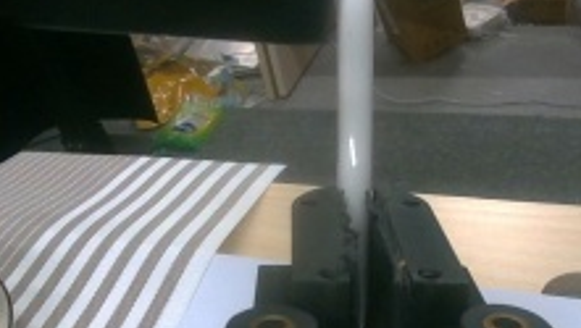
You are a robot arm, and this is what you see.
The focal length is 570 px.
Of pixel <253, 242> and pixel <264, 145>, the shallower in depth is pixel <253, 242>.
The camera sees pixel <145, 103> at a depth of 1.59 metres.
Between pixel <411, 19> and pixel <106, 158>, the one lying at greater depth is pixel <411, 19>.
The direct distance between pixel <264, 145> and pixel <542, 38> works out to 0.99 metres.
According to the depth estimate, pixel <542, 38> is 1.87 metres from the camera.
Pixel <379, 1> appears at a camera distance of 1.85 metres.
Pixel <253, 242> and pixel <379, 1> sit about 1.58 metres from each other.
